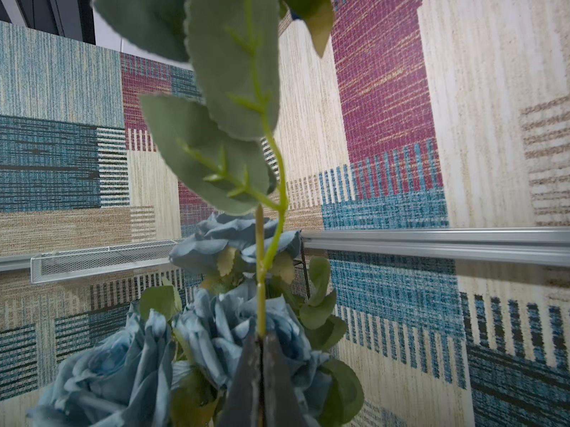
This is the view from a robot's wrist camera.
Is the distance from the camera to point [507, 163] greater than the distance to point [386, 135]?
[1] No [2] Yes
1

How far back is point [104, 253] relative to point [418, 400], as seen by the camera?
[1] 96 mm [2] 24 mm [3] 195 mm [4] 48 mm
3

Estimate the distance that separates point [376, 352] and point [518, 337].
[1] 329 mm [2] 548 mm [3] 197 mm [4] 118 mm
3

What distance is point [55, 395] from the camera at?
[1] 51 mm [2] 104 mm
2

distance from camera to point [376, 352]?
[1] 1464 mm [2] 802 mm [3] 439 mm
3

